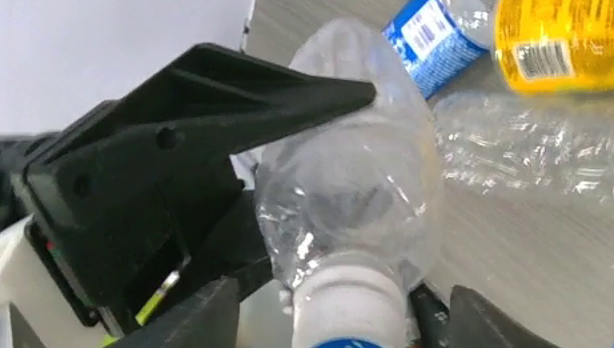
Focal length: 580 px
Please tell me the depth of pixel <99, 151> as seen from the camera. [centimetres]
About 18.8 centimetres from the camera.
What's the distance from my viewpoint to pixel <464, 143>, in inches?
14.7 inches.
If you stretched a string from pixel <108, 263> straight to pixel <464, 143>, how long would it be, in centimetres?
Just about 24.4 centimetres.
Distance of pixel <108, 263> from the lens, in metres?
Depth: 0.213 metres.
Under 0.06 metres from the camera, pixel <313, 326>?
no
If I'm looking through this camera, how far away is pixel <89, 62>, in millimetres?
That's 712 millimetres.
